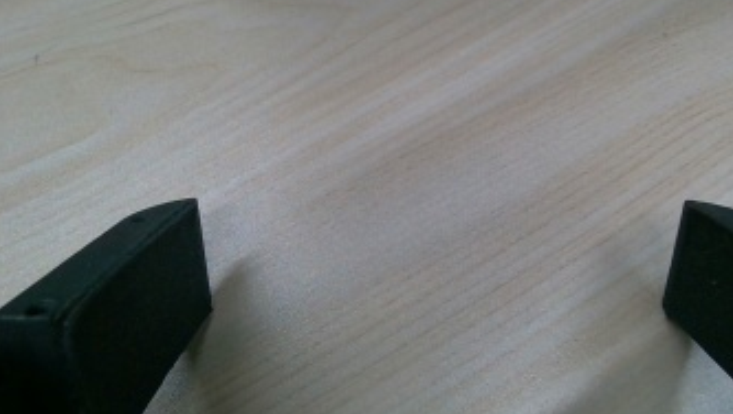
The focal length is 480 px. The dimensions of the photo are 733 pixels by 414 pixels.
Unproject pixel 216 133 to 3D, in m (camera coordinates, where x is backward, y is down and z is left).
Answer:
(-0.156, -0.024, 0.048)

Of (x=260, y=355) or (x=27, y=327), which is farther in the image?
(x=260, y=355)

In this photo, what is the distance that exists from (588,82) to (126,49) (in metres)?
0.163

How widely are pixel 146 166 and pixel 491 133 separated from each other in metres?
0.109

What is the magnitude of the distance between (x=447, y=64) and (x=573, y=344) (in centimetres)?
9.8

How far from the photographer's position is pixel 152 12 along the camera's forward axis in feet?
0.595

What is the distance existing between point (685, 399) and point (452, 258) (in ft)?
0.219

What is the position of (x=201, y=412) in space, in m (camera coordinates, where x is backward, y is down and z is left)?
(-0.120, 0.050, 0.040)

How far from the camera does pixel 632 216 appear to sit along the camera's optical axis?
0.136 meters

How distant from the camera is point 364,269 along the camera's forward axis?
0.133m

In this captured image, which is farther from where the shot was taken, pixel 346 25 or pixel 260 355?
pixel 346 25

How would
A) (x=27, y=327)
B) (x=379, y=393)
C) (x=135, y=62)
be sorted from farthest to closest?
(x=135, y=62) → (x=379, y=393) → (x=27, y=327)

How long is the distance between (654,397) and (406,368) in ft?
0.203

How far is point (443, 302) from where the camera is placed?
0.128m

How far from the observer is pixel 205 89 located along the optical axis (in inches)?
6.45

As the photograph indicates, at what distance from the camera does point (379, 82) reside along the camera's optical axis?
162 mm

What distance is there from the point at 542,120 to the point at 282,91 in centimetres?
8.7

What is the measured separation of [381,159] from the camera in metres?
0.148

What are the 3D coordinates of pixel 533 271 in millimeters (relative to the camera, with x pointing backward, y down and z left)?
(-130, 18, -46)

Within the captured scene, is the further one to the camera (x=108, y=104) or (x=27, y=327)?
(x=108, y=104)

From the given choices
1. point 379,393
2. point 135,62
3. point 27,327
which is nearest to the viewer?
point 27,327

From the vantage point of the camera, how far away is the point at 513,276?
13.0 cm

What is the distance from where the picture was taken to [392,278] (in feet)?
0.432
